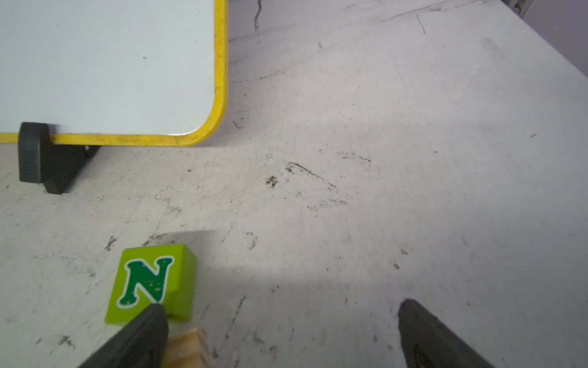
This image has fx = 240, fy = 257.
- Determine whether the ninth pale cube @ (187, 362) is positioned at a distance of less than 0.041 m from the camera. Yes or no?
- No.
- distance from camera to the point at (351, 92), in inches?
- ~7.9 in.
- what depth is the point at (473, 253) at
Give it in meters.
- ~0.134 m.
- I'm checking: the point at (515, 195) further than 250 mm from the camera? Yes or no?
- No.
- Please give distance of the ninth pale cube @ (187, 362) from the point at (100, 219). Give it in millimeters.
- ~97 mm.
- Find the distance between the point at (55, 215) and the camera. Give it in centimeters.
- ~13.7 cm.
